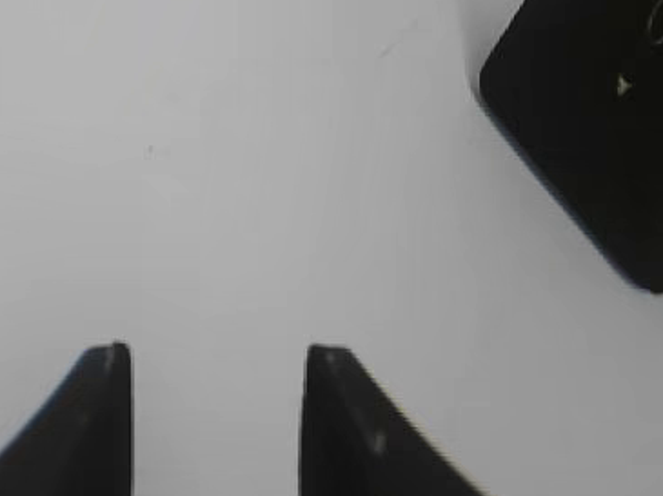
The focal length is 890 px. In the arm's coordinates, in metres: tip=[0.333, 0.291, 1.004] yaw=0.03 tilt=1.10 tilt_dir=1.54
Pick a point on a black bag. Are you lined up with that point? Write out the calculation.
Black bag: pixel (654, 115)
Going straight down, the gripper lands: below the image
Gap right in the image ≈ 0.202 m
Gap up in the image ≈ 0.220 m
Image right, in the arm's axes = (cos(yaw), sin(yaw)) = (cos(0.03), sin(0.03)) = (1.000, 0.030)
Image up, in the arm's axes = (-sin(yaw), cos(yaw)) = (-0.030, 1.000)
Move = gap right × image right + gap up × image up = 0.202 × (1.000, 0.030) + 0.220 × (-0.030, 1.000) = (0.195, 0.226) m
Target = tip + move = (0.333, 0.291) + (0.195, 0.226) = (0.528, 0.517) m
Length of the move = √(0.195² + 0.226²) = 0.298 m
Lined up (within 0.02 m)? 0.298 ≥ 0.02, so no
